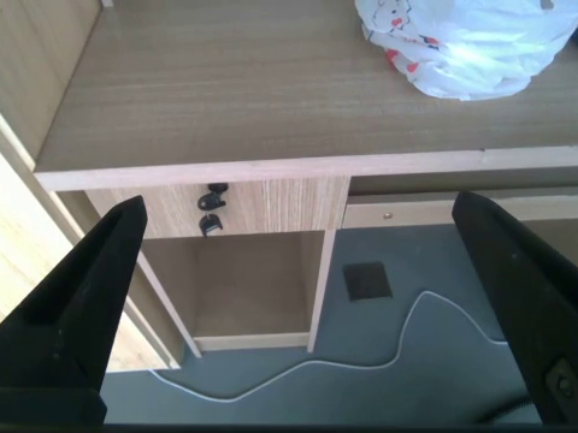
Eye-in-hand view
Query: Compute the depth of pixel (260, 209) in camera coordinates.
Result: 497mm.
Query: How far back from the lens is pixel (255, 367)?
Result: 997mm.
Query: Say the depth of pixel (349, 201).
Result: 525mm.
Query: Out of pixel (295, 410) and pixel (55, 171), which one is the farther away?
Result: Pixel (295, 410).
